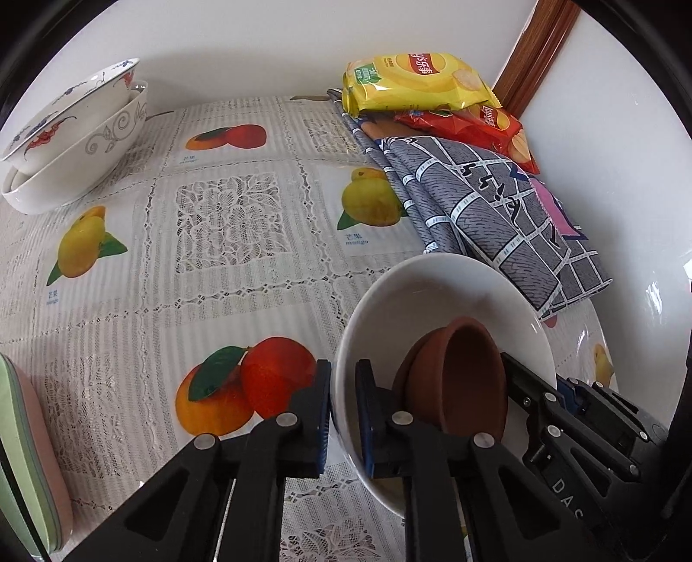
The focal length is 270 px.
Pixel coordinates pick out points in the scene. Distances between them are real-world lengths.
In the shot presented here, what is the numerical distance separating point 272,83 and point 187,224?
0.271 metres

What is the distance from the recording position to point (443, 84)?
0.683 ft

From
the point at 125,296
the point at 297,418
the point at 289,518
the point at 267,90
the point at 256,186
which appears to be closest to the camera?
the point at 297,418

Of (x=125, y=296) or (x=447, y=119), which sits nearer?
(x=125, y=296)

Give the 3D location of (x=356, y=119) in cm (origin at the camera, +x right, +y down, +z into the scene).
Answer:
(1.7, -21.4, 25.9)

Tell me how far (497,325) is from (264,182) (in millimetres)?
194

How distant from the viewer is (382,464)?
0.065 metres

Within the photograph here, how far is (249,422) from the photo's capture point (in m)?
0.123

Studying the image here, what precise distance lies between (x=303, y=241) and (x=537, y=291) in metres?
0.156

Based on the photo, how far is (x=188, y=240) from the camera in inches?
6.26

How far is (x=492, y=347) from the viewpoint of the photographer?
0.117m

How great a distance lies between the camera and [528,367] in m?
0.120

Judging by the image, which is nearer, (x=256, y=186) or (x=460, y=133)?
(x=256, y=186)

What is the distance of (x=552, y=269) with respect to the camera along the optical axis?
0.194m

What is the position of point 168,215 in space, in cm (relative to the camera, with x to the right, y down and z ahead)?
(-12.9, -6.4, 16.1)

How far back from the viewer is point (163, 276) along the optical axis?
0.144 meters

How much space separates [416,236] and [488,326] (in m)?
0.099

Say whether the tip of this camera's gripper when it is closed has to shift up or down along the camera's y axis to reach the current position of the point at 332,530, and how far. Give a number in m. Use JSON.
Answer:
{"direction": "down", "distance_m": 0.090}

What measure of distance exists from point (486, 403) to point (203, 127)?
0.352 metres

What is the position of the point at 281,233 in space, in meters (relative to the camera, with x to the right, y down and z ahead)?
(-0.041, -0.047, 0.177)

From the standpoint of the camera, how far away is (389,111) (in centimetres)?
27.0

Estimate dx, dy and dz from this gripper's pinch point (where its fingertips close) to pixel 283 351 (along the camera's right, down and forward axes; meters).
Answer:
(-0.032, -0.007, 0.013)

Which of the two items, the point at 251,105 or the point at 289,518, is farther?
the point at 251,105

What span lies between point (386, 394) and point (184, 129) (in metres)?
0.322

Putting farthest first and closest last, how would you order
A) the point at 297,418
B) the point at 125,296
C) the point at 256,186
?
the point at 256,186, the point at 125,296, the point at 297,418

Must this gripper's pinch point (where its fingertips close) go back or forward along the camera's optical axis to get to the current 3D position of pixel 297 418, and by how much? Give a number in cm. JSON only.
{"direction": "back", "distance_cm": 5.4}

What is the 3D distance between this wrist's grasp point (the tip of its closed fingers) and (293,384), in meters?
0.028
